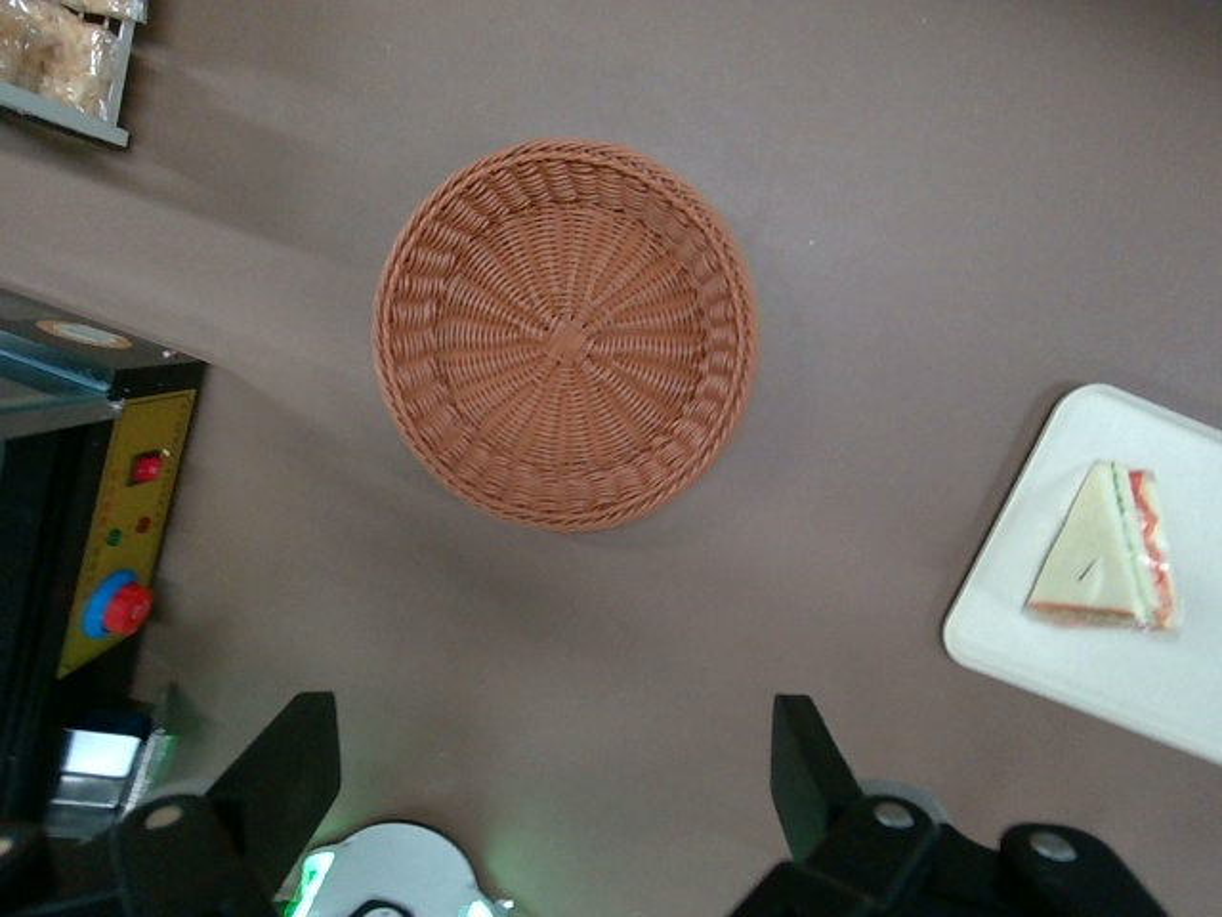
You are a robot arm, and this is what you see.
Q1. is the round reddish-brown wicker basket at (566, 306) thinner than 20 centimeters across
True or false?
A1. false

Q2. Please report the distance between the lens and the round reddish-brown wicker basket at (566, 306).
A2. approximately 59.8 centimeters

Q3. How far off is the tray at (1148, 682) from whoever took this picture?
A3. approximately 66.2 centimeters

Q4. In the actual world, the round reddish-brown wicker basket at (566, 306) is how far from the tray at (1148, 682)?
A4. approximately 61.5 centimeters

